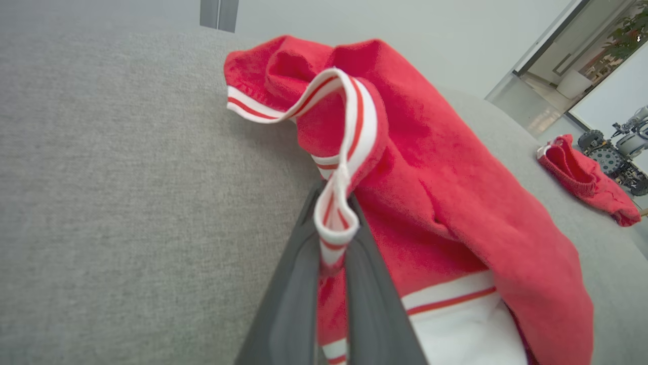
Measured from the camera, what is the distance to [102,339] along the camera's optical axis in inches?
3.35

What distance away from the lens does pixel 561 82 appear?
349.0 cm

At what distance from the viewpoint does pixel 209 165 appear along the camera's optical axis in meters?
0.147

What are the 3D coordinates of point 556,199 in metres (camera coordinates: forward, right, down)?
(0.318, 0.309, 0.036)

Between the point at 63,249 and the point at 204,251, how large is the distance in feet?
0.179

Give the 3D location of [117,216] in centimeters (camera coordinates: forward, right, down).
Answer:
(11.1, -9.5, 2.0)

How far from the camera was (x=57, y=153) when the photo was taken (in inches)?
4.65

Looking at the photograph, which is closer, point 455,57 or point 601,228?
point 601,228

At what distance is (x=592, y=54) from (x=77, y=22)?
518.9cm

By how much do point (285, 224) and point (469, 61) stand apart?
0.946 m

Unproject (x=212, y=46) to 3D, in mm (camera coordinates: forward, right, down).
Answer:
(247, -112, -128)

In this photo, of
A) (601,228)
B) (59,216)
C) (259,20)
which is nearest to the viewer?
(59,216)

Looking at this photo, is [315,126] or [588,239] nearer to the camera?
[315,126]

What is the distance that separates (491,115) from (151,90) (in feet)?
1.716

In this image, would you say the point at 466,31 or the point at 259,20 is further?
the point at 466,31

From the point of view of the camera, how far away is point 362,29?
2.090ft

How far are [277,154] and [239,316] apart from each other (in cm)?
10.1

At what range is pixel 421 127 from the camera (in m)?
0.138

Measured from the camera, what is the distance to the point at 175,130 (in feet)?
0.507

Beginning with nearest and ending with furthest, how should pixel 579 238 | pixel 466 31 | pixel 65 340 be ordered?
pixel 65 340, pixel 579 238, pixel 466 31

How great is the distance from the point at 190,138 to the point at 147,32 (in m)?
0.150

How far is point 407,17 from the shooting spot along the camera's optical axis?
2.119 feet

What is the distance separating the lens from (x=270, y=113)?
0.528ft
